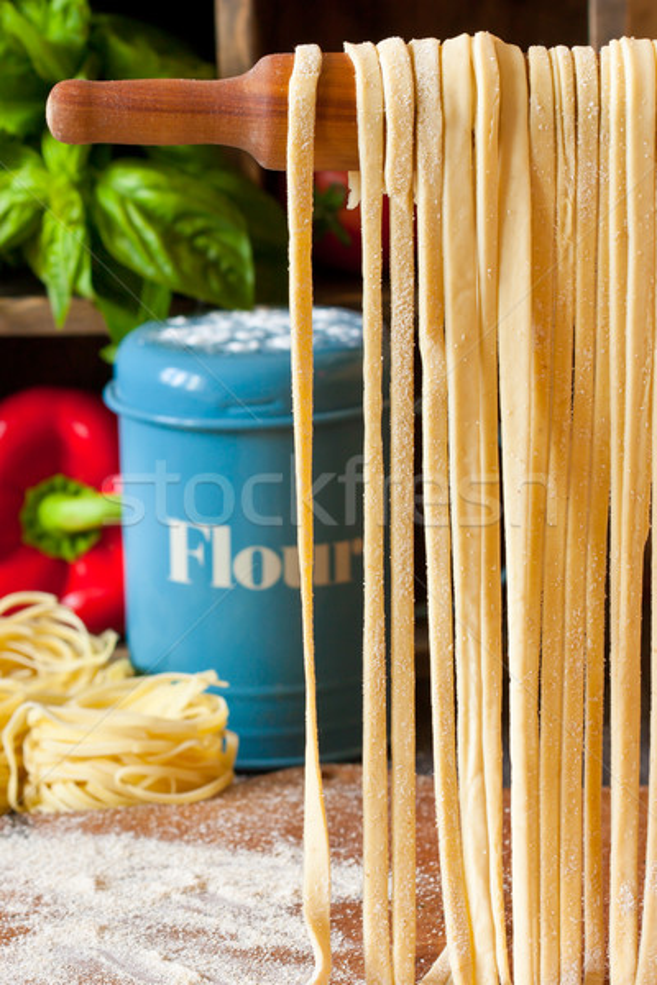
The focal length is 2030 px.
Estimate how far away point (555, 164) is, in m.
0.453
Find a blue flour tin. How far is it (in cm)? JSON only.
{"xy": [243, 519], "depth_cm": 65.7}
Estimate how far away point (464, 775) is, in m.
0.473
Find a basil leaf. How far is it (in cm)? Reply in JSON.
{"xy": [174, 232], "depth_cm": 68.6}
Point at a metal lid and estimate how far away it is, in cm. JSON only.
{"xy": [234, 370], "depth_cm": 64.4}
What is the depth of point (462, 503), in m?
0.461
